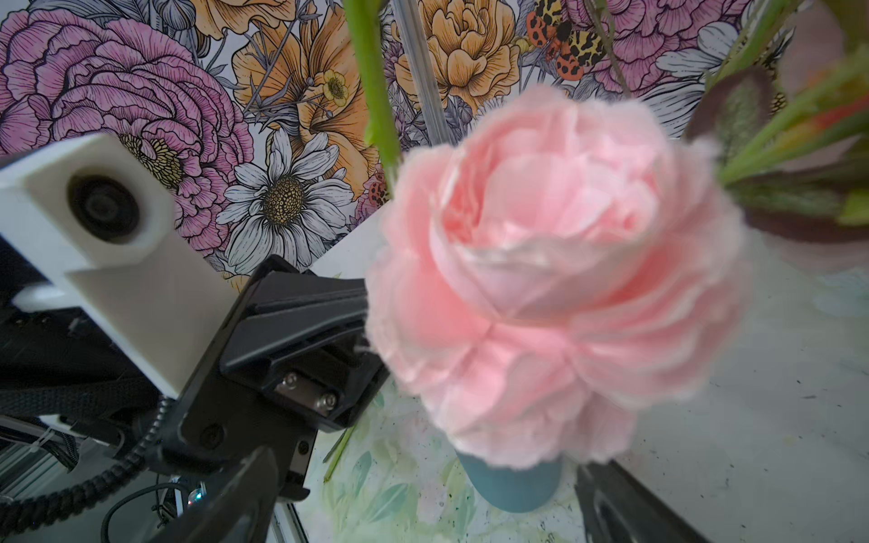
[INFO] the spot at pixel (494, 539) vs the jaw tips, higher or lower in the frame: Lower.
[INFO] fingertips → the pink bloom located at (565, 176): 8.4 cm.
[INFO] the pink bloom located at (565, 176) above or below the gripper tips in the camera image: Above.
